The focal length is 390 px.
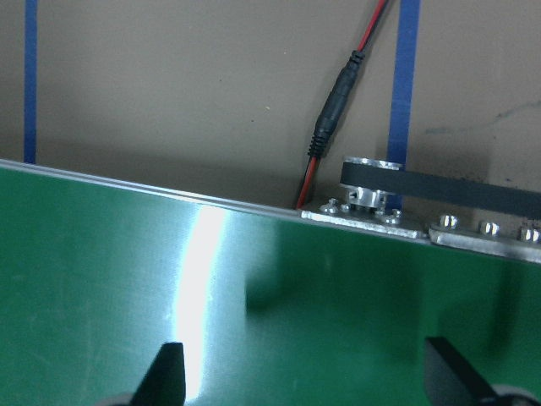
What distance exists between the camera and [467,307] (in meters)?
0.145

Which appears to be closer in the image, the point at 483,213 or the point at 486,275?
the point at 486,275

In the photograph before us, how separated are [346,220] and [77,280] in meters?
0.129

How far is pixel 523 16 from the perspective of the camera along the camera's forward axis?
19.1cm

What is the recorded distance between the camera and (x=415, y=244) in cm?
14.7

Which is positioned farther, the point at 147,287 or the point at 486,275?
the point at 147,287

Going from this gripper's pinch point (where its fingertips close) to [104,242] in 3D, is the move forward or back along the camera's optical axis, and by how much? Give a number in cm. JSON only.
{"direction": "forward", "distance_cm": 2.1}

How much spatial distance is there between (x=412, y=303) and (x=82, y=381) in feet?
0.516

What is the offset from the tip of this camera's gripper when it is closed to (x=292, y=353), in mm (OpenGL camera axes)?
(-4, -3, -2)

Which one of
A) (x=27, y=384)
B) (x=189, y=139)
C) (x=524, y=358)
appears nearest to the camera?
(x=524, y=358)

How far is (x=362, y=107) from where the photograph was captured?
214 mm

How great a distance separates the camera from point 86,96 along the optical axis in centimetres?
25.7

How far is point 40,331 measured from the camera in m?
0.192

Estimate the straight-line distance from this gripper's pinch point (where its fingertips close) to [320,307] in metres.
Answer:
0.018

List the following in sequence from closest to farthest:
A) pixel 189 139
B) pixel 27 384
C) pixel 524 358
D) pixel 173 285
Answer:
pixel 524 358 < pixel 173 285 < pixel 27 384 < pixel 189 139

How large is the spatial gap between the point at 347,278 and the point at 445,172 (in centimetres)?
9.1

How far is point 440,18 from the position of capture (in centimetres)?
20.1

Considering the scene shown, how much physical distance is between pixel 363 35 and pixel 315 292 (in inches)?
5.50

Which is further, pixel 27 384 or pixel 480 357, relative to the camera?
pixel 27 384

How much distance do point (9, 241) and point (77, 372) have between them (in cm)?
7.3

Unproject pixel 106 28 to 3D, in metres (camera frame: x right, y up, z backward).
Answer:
(-0.109, 0.110, -0.250)

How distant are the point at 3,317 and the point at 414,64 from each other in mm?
249

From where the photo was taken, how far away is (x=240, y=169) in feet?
0.768

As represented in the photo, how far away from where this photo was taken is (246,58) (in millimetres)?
228

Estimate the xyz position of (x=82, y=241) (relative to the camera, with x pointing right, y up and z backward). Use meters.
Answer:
(-0.091, -0.019, -0.183)

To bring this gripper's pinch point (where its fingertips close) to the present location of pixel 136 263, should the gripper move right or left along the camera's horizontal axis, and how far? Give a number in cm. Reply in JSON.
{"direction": "left", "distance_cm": 7.4}

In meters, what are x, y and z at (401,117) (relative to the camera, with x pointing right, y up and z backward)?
(0.067, 0.045, -0.209)
